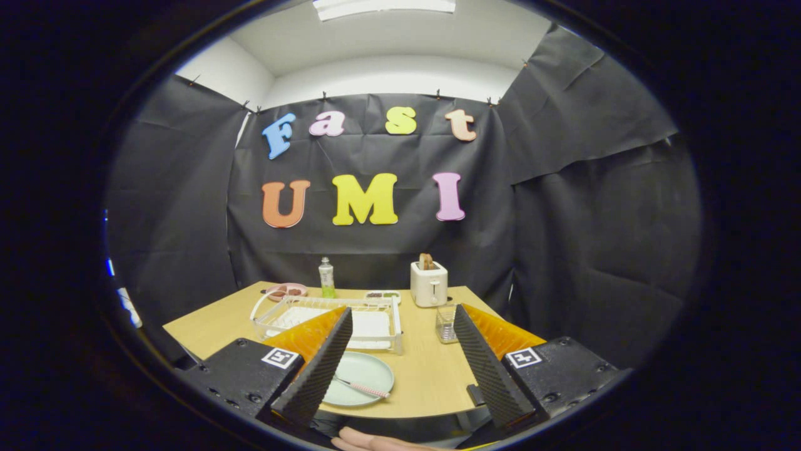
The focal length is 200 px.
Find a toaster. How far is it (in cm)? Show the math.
Pixel: (428, 284)
Endpoints: (410, 284), (447, 284)
Apparent size = 447 - 410 = 37 px
Physical size ~ 13.7 cm
Distance from the camera = focal length * physical size / apparent size = 200 * 13.7 / 37 = 74.1 cm
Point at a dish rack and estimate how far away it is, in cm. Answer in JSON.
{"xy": [370, 324], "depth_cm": 55.5}
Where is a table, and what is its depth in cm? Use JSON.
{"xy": [425, 376], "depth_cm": 31.1}
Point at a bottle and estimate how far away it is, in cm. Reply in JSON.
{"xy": [326, 277], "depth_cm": 77.4}
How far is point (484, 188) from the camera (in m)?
1.104
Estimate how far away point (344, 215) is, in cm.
101.6
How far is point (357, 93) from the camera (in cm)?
100.9
